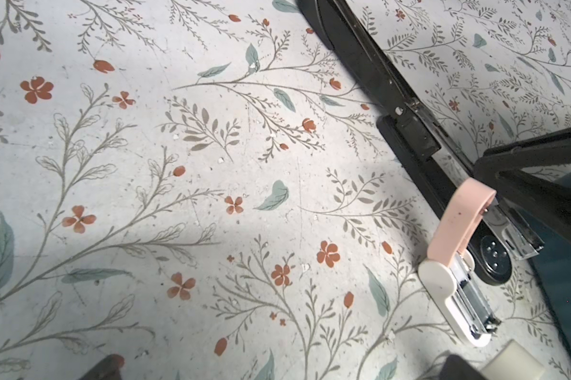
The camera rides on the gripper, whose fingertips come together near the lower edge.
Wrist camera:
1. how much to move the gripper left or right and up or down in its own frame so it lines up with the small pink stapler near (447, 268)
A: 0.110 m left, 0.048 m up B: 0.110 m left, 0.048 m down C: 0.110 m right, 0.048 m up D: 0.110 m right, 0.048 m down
D
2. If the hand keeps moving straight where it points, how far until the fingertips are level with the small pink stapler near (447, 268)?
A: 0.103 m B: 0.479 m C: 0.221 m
A
